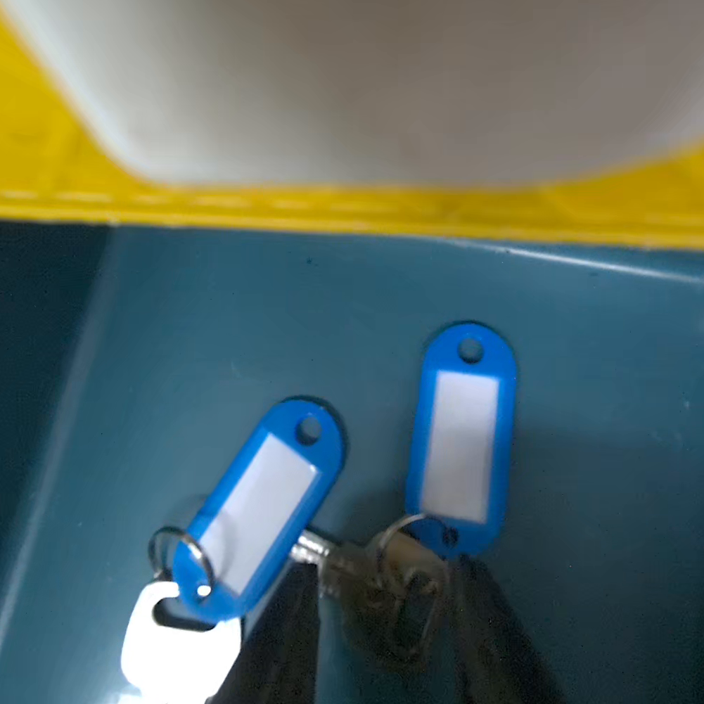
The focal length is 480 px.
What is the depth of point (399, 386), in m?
0.120
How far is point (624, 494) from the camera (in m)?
0.110
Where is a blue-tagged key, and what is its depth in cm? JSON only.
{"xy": [465, 402], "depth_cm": 11.5}
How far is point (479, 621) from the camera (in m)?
0.076
